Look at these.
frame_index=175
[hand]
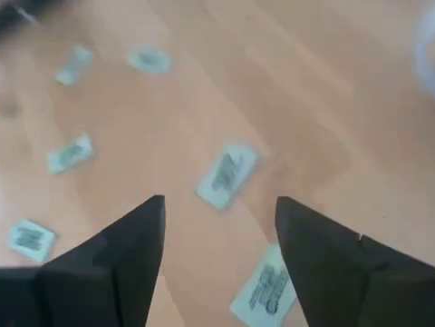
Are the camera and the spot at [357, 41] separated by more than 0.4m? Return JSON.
{"value": false}
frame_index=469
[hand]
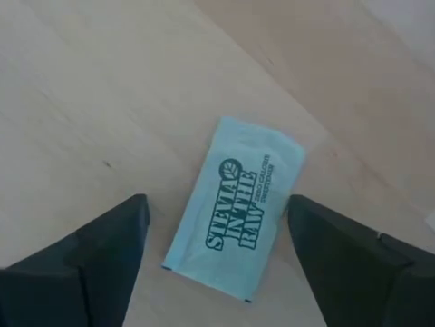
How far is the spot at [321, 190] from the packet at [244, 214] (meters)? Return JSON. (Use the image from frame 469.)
{"value_m": 0.027}
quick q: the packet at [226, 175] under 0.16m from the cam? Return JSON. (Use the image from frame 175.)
{"value": false}
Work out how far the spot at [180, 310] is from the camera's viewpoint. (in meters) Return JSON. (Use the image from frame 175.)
{"value_m": 0.224}
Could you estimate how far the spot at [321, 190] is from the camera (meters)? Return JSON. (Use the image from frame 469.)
{"value_m": 0.100}
